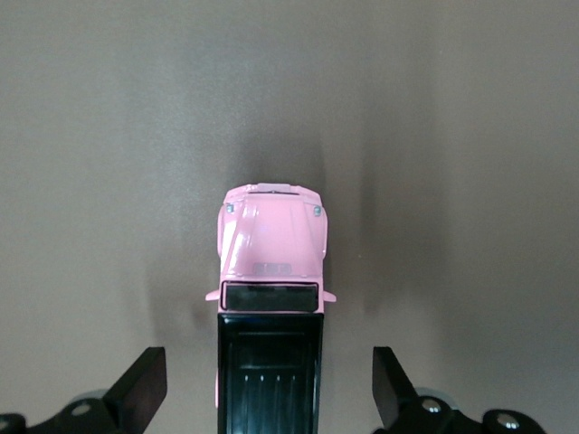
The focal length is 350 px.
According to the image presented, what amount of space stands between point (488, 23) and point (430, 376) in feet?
0.645

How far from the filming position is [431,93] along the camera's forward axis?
184 mm

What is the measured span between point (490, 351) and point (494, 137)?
4.82 inches

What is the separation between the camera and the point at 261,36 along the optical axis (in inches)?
6.92

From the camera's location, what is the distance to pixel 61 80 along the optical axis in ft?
0.565

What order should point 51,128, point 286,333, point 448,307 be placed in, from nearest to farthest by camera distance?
point 286,333 → point 51,128 → point 448,307

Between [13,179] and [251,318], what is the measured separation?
143mm

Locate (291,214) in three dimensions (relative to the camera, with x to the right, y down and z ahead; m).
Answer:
(0.000, -0.003, 0.158)

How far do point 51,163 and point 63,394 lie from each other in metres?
0.126

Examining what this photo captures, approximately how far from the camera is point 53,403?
0.191m

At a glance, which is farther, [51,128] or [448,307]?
[448,307]

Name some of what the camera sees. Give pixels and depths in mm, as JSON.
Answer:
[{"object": "pink jeep toy", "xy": [270, 299], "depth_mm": 147}]

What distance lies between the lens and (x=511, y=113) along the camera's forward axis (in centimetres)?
18.8

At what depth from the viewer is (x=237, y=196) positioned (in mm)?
160

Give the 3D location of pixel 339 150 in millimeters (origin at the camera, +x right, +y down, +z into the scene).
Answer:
(25, -37, 185)

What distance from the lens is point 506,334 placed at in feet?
0.665

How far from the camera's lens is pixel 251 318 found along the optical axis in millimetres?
143

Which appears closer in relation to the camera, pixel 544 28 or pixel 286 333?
pixel 286 333
